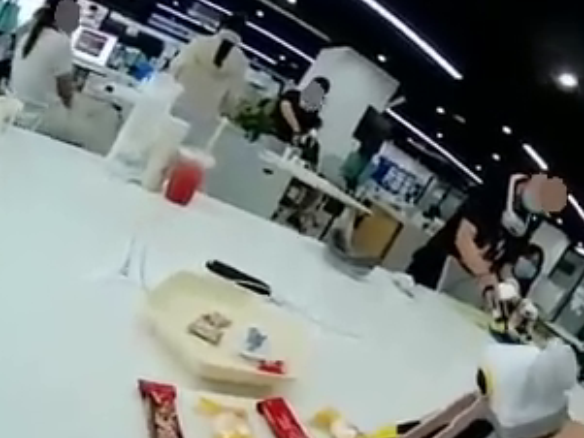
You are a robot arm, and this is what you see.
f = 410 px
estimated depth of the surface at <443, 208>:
18.2 feet
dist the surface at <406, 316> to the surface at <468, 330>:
1.2 feet
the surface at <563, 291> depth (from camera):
15.3 feet
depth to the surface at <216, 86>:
7.9 feet
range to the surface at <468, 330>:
4.0 feet
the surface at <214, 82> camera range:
7.9 feet
